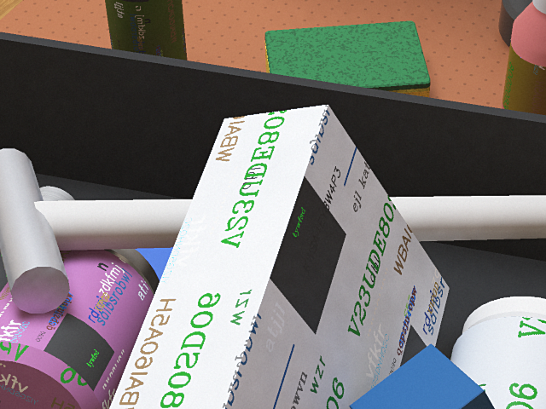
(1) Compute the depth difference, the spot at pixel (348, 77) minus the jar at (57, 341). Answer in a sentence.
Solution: Taking the jar at (57, 341) as the reference, the spot at pixel (348, 77) is farther away by 326 mm.
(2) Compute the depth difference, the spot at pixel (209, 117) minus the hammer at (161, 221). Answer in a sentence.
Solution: Taking the hammer at (161, 221) as the reference, the spot at pixel (209, 117) is farther away by 169 mm.
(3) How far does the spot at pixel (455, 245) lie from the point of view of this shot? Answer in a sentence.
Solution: The spot at pixel (455, 245) appears at a camera distance of 844 mm.
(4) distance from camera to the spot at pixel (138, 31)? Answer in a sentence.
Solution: Seen from the camera, the spot at pixel (138, 31) lies at a depth of 885 mm.
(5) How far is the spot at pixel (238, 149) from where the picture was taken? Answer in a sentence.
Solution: Along the camera's viewing axis, the spot at pixel (238, 149) is 624 mm out.
